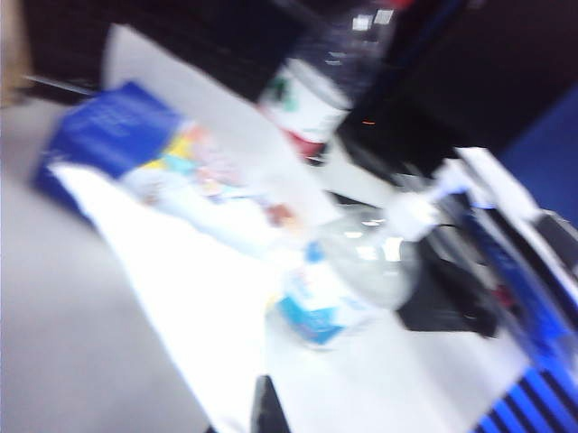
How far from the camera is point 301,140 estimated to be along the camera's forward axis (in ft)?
1.117

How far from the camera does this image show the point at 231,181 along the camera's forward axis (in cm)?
25.6

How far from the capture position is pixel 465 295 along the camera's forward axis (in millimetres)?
553

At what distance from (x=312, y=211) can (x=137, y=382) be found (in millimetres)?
143

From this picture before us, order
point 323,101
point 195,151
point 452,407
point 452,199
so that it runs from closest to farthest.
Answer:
point 195,151 < point 323,101 < point 452,407 < point 452,199

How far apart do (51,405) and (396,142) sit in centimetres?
70.5

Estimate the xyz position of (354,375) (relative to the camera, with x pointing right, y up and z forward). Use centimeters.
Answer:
(4.5, -12.3, 32.0)

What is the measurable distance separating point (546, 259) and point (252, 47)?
52.3 centimetres

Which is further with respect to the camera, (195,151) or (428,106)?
(428,106)

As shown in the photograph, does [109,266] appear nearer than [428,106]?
Yes

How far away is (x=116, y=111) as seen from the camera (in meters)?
0.237

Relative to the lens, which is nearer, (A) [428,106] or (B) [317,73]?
(B) [317,73]

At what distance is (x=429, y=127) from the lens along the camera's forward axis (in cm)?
76.8

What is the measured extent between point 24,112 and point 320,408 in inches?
11.26

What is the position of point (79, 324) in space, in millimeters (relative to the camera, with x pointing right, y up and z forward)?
(-109, -54, 207)

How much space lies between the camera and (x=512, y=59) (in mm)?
699

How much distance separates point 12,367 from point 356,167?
1.981 feet

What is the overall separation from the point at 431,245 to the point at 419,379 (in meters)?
0.326

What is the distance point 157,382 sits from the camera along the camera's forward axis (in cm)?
21.2

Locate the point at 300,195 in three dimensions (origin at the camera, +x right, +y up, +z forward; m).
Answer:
(0.002, 0.015, 0.268)

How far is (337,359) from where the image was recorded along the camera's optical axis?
1.049ft

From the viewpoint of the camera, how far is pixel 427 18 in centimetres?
63.0

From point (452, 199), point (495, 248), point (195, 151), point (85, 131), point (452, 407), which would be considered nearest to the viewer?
point (85, 131)
